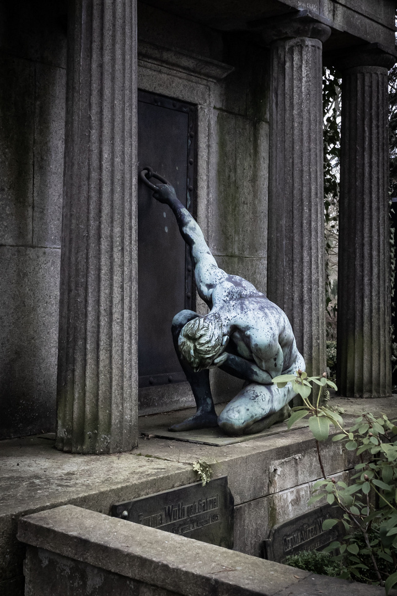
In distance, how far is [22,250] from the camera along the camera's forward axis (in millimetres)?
5371

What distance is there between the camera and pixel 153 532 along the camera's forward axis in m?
3.03

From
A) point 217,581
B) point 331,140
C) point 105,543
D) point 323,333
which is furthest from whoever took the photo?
point 331,140

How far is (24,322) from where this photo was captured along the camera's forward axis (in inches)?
213

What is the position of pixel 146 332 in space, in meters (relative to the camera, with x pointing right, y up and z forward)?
(-0.49, -0.33, 6.51)

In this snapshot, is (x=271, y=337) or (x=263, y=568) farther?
(x=271, y=337)

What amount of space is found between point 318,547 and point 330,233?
7306mm

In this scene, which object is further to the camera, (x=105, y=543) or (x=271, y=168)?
(x=271, y=168)

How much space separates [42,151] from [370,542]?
3847 mm

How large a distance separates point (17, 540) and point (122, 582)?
69 cm

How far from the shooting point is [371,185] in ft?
24.8

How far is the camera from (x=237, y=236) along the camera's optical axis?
7.38 meters

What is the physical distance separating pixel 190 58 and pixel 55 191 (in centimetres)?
215

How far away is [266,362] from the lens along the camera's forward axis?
5039 mm

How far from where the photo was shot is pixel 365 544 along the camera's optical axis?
13.0ft

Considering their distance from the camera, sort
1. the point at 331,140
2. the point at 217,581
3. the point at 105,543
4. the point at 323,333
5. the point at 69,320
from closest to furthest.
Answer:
1. the point at 217,581
2. the point at 105,543
3. the point at 69,320
4. the point at 323,333
5. the point at 331,140

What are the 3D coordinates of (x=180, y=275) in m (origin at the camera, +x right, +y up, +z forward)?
(-0.18, 0.22, 6.87)

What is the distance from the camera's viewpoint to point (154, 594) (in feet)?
8.89

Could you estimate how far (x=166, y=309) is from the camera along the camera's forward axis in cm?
671

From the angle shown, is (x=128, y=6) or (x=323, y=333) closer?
(x=128, y=6)

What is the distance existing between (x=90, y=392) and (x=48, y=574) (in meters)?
1.55

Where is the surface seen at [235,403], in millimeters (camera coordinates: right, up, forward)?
(278, -784, 5133)

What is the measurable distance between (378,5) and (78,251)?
4.97 meters
